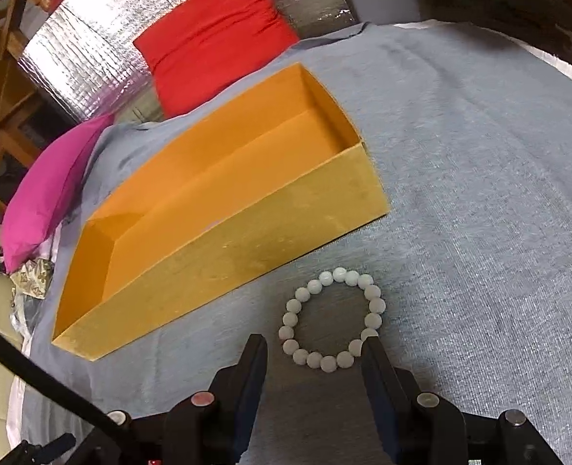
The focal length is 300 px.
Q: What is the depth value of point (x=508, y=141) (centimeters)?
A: About 18.0 centimeters from the camera.
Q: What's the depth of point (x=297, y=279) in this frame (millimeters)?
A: Maybe 206 millimeters.
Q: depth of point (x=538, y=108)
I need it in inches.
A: Point (x=538, y=108) sits about 7.2 inches away.
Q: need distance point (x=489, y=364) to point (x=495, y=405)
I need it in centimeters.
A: Close to 2.2 centimeters.
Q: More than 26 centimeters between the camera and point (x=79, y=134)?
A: yes
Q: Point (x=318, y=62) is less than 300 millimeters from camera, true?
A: no
